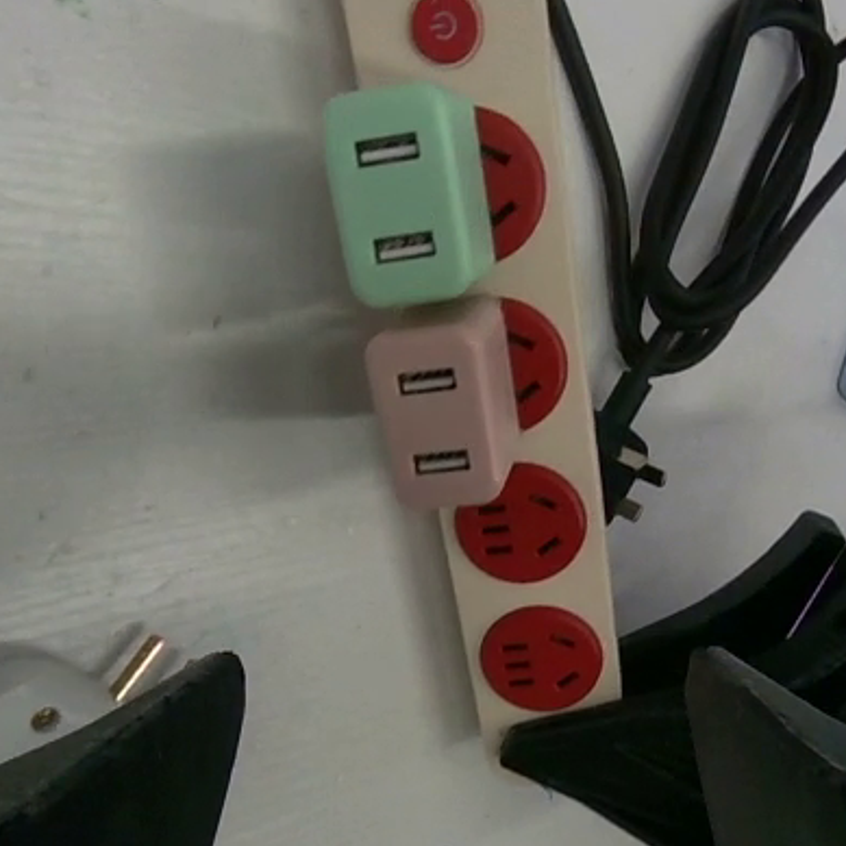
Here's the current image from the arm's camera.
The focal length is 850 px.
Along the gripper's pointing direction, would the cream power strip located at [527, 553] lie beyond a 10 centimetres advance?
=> nope
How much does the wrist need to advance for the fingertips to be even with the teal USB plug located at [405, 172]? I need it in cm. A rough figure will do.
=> roughly 8 centimetres
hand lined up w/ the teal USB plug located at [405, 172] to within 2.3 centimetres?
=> nope
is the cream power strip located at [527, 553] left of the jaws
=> nope
